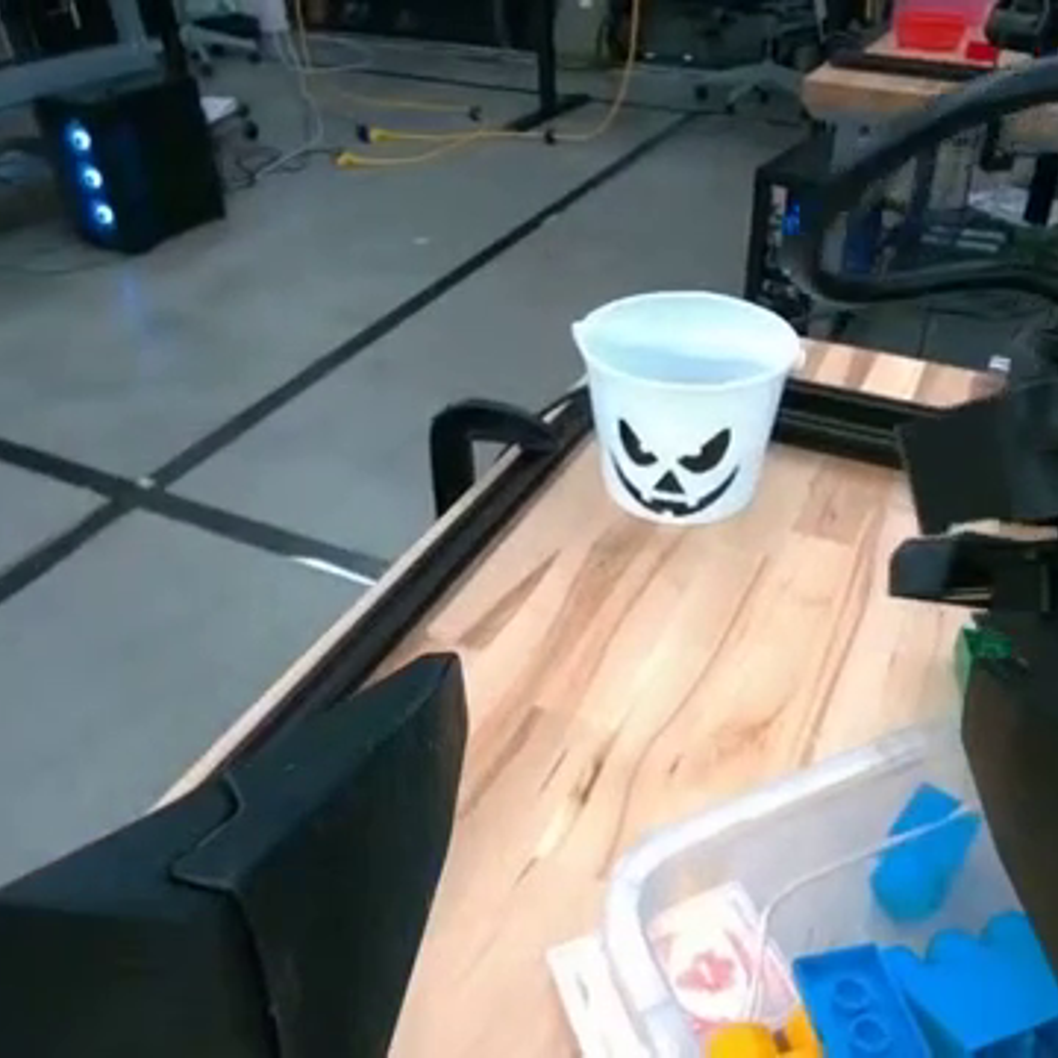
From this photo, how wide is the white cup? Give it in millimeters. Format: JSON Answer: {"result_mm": 123}
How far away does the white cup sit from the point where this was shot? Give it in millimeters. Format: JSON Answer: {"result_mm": 684}
